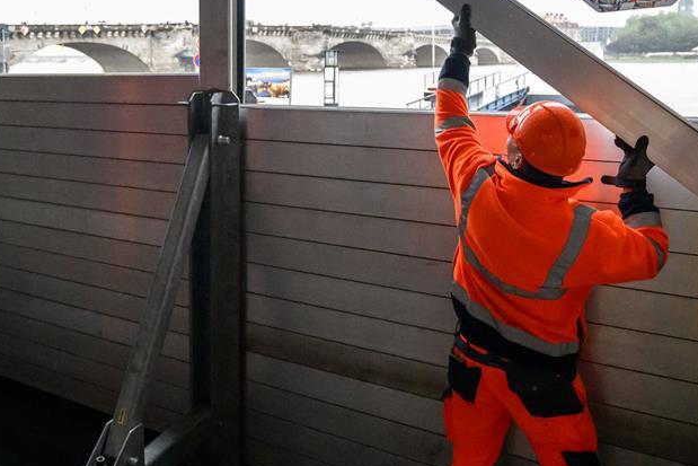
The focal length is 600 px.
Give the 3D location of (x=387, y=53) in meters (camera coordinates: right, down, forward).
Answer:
(0.17, -0.79, 2.56)

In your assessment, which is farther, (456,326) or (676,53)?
(456,326)

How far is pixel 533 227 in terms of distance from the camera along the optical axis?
6.06 feet

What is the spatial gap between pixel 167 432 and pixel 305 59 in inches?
72.9

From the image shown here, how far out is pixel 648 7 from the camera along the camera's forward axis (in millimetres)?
1871

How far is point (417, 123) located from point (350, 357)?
1.15 meters

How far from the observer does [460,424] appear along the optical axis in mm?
2240

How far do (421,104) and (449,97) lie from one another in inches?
17.4

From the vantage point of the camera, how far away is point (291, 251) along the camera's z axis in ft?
9.71

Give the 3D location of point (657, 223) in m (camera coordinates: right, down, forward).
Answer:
(0.97, -0.03, 1.83)

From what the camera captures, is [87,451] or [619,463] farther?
[87,451]

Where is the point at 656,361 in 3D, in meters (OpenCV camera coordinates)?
(1.14, 0.47, 2.22)

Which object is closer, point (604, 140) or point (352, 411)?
point (604, 140)

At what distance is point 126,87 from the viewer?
3255 mm

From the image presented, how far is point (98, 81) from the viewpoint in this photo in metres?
3.37

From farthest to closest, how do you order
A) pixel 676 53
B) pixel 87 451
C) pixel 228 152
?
pixel 87 451
pixel 228 152
pixel 676 53

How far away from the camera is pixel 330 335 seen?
9.62 feet

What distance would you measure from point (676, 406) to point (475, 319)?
2.74 feet

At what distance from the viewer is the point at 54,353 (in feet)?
13.2

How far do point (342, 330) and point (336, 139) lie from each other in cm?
89

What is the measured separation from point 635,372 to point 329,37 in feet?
6.19

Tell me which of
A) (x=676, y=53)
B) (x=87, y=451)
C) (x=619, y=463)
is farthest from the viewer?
(x=87, y=451)

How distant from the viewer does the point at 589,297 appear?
2285 millimetres
